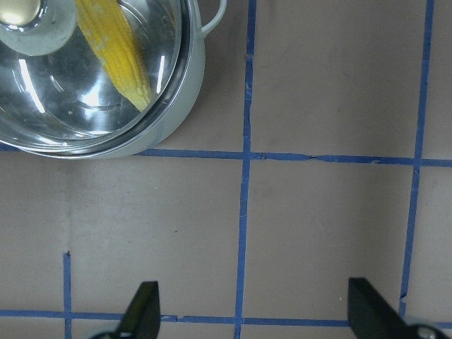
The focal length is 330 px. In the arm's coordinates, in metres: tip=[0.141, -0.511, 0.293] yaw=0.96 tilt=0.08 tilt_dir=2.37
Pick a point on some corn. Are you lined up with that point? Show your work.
Corn: pixel (116, 49)
Spot straight below the gripper: (234, 203)
Error right in the picture ≈ -0.121 m
Error up in the picture ≈ 0.179 m
Picture right, in the arm's axes = (cos(yaw), sin(yaw)) = (cos(0.96), sin(0.96)) = (0.574, 0.819)
Picture up, in the arm's axes = (-sin(yaw), cos(yaw)) = (-0.819, 0.574)
Move = error right * picture right + error up * picture up = -0.121 * (0.574, 0.819) + 0.179 * (-0.819, 0.574) = (-0.216, 0.004) m
New position = tip + move = (0.141, -0.511) + (-0.216, 0.004) = (-0.075, -0.507) m
Length of the move = sqrt((-0.216)^2 + 0.004^2) = 0.216 m
Lined up (within 0.02 m)? 0.216 >= 0.02, so no
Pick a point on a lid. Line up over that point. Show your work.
Lid: pixel (85, 98)
Spot straight below the gripper: (234, 203)
Error right in the picture ≈ -0.181 m
Error up in the picture ≈ 0.140 m
Picture right, in the arm's axes = (cos(yaw), sin(yaw)) = (cos(0.96), sin(0.96)) = (0.574, 0.819)
Picture up, in the arm's axes = (-sin(yaw), cos(yaw)) = (-0.819, 0.574)
Move = error right * picture right + error up * picture up = -0.181 * (0.574, 0.819) + 0.140 * (-0.819, 0.574) = (-0.219, -0.068) m
New position = tip + move = (0.141, -0.511) + (-0.219, -0.068) = (-0.078, -0.579) m
Length of the move = sqrt((-0.219)^2 + (-0.068)^2) = 0.229 m
Lined up to begin with (within 0.02 m)? 0.229 >= 0.02, so no
